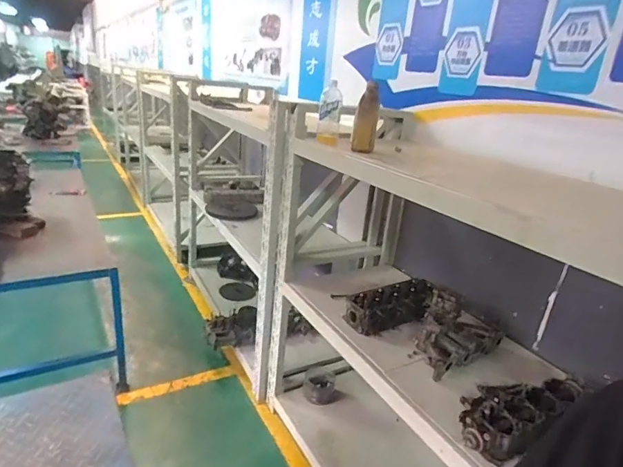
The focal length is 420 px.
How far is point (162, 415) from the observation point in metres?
2.000

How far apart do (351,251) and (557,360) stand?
95.7 cm

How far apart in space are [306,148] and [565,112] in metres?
0.820

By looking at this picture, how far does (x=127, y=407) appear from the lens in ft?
6.496

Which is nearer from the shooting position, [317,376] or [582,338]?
[582,338]

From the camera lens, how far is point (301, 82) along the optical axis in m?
2.632

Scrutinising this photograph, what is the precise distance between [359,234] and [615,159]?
3.939ft

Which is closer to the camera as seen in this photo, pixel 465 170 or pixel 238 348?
pixel 465 170

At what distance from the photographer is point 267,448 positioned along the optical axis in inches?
74.56

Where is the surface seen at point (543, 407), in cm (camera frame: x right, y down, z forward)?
(64.2, 48.2, 115.3)

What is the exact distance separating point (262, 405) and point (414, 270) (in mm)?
1017

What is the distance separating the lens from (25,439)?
40.95 inches

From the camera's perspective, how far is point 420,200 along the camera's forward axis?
3.463 ft

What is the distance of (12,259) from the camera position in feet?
6.111

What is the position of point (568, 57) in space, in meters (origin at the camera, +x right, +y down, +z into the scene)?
(0.796, -0.546, 1.291)

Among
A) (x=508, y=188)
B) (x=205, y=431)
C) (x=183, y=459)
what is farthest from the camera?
(x=205, y=431)

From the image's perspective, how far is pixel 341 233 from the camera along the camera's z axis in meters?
2.399

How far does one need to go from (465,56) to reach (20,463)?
72.09 inches

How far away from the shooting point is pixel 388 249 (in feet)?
6.104

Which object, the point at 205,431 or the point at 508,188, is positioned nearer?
the point at 508,188

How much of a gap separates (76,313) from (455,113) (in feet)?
7.583

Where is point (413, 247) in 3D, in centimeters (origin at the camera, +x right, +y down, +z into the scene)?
(43.0, 6.0, 175.0)

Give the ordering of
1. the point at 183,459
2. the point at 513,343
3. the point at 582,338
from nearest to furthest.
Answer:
the point at 582,338 < the point at 513,343 < the point at 183,459
